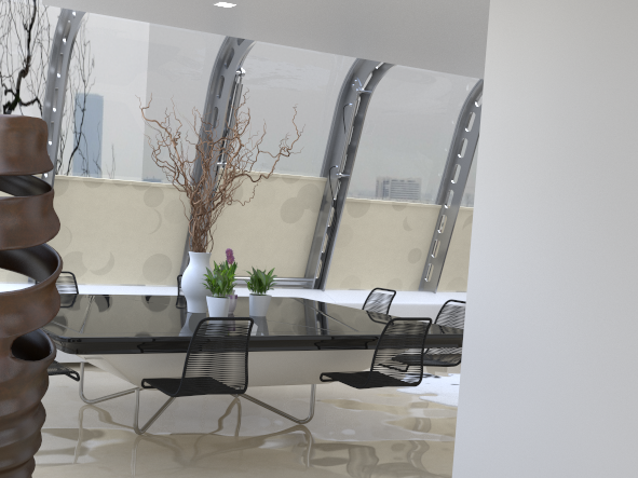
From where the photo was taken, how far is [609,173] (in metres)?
3.29

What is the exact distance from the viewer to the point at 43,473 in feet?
16.8

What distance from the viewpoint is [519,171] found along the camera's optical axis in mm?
3840

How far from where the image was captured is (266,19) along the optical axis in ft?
23.2

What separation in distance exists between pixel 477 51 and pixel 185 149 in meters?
2.98

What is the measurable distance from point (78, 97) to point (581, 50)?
5.93 m

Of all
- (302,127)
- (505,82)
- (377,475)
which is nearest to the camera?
(505,82)

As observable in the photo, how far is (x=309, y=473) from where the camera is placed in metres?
5.52

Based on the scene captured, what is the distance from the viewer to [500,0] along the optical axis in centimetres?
409

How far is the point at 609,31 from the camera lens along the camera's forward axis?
3.34 m

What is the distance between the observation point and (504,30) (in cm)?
403

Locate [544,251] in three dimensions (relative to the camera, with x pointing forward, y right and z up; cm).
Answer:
(363, 84, -5)

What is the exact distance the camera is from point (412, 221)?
35.7 feet

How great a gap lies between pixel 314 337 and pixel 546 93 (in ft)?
8.80

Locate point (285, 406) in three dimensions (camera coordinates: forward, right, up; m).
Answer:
(7.47, -0.26, -1.32)

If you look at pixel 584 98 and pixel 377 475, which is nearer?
pixel 584 98

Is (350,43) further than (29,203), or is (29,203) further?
(350,43)

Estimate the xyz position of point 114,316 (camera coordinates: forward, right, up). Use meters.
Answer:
(6.23, -1.34, -0.51)

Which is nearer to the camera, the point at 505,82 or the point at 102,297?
the point at 505,82

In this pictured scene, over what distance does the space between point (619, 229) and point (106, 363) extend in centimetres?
360

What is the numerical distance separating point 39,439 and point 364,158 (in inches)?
264

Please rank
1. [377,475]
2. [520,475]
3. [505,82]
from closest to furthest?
[520,475] → [505,82] → [377,475]

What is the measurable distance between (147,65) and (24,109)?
118 centimetres
